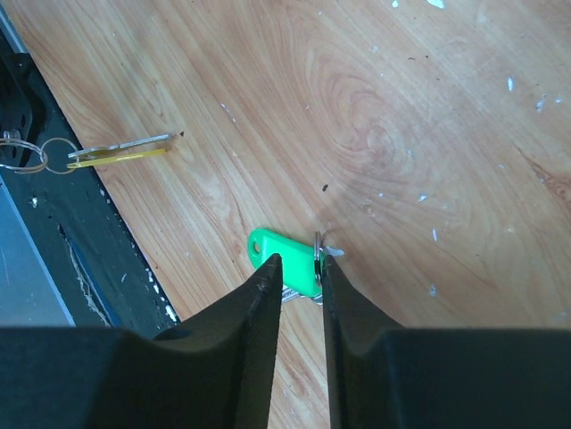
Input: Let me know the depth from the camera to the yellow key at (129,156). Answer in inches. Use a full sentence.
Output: The range from the camera to the yellow key at (129,156) is 8.7 in.
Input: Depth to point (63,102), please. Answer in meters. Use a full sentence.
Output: From where the picture was taken, point (63,102) is about 0.285 m away.
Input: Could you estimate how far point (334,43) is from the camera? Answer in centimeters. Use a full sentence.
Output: Point (334,43) lies at roughly 14.7 cm from the camera.
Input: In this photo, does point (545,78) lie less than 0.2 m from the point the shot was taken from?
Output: Yes.
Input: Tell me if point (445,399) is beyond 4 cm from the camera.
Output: No.
